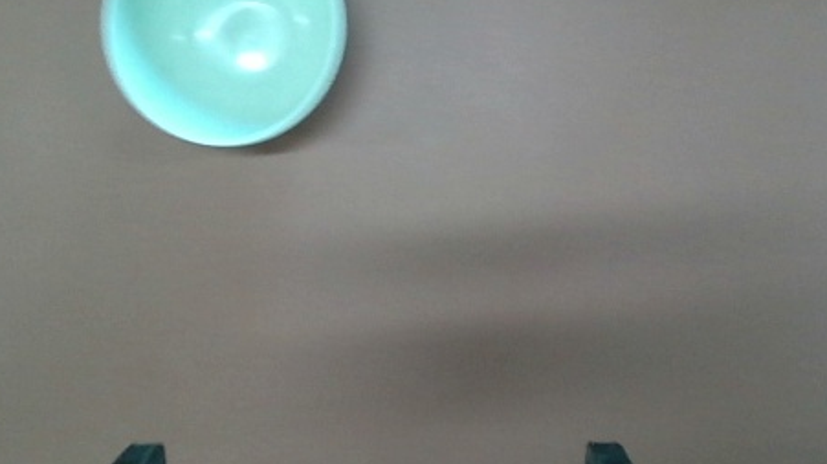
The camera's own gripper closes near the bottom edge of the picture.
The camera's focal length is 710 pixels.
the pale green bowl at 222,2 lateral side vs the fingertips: Left
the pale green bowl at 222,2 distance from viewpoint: 43.7 cm
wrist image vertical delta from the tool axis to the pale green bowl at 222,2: Up 15.3 cm
